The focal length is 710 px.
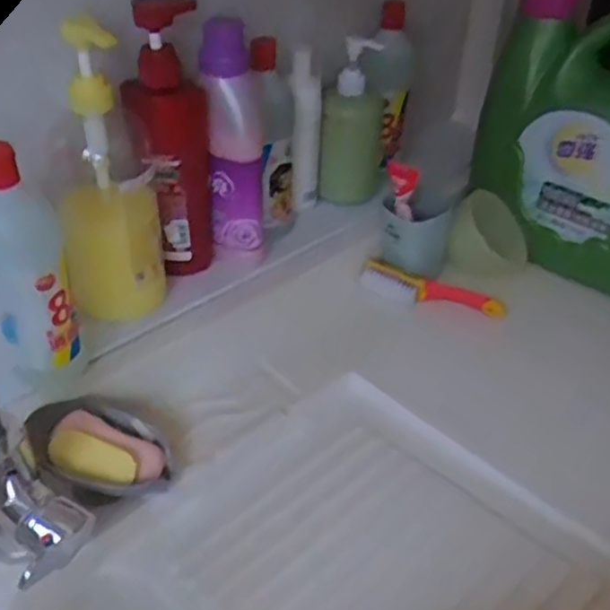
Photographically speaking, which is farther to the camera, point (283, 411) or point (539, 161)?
point (539, 161)

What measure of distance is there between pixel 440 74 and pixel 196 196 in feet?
1.553

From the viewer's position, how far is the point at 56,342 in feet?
1.833

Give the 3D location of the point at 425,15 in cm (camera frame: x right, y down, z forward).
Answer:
(16.2, -38.8, 94.9)

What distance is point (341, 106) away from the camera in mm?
758

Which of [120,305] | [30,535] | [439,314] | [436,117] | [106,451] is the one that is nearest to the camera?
[30,535]

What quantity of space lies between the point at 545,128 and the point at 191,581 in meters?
0.578

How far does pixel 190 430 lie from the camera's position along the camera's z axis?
2.018ft

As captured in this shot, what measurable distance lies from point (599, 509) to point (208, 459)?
440mm

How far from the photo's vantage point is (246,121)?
2.095 ft

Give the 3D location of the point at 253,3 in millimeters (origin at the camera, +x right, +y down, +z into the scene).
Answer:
(-46, -270, 631)

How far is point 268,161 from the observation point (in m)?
0.693

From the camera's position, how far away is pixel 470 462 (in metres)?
0.606

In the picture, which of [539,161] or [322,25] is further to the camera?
[539,161]

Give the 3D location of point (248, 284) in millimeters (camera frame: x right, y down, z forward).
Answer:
(-59, -21, 735)

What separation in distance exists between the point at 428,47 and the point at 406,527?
2.225ft

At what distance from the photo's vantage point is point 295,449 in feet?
2.071

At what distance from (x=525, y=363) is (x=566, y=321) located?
6.2 cm

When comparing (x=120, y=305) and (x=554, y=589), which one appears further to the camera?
(x=120, y=305)

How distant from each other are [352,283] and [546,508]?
31.3 cm

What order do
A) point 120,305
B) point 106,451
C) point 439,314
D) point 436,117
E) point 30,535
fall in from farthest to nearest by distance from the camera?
point 436,117 → point 439,314 → point 120,305 → point 106,451 → point 30,535

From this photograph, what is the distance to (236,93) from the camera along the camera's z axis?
2.038 feet

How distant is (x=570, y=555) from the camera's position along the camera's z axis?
54.3 centimetres
